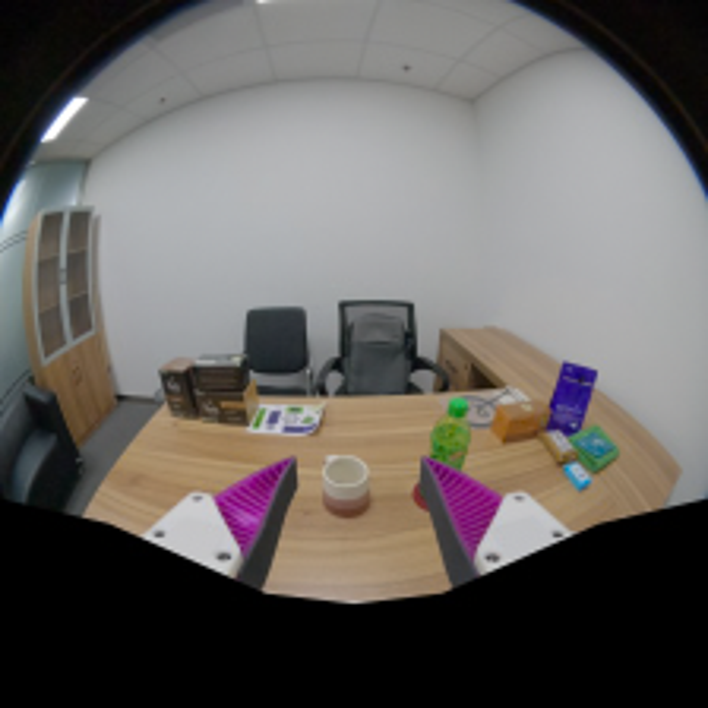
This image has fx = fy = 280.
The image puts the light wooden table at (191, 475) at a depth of forty-six centimetres.
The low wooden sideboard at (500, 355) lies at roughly one hundred fourteen centimetres from the camera.
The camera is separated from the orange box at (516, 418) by fifty-five centimetres.
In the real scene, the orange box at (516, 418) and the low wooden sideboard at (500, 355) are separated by sixty-eight centimetres, point to point.
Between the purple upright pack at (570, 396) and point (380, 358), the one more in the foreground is the purple upright pack at (570, 396).
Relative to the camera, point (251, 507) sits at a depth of nine centimetres.
